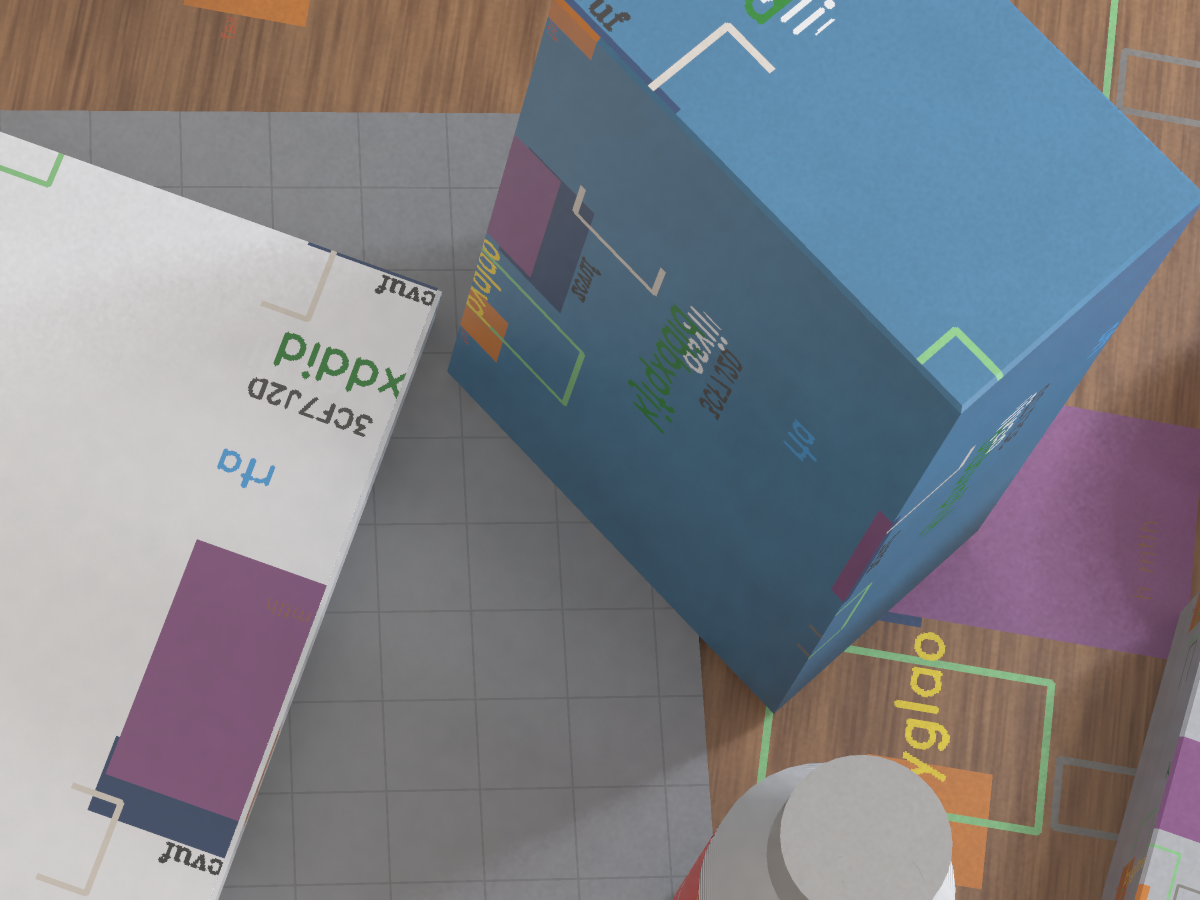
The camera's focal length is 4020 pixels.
Is the camera more than 1000 mm away from the point at (301, 564)?
Answer:
No.
Which is at less depth: the point at (1042, 811) or the point at (674, 197)?
Answer:
The point at (674, 197).
how far between the point at (49, 538) and the point at (301, 564)
Answer:
49 mm.
Can you estimate how far the point at (566, 454) is from the point at (530, 661)?
Answer:
42 mm.
distance from camera to the point at (865, 760)?
Answer:
692 mm.
Depth of the point at (49, 538) from the viewer?
Answer:
775 mm.
What is the depth value of the point at (566, 454)?
Answer:
792 mm.
Measure how far the point at (865, 760) and the point at (1042, 811) are from each other.
Answer:
119 mm.
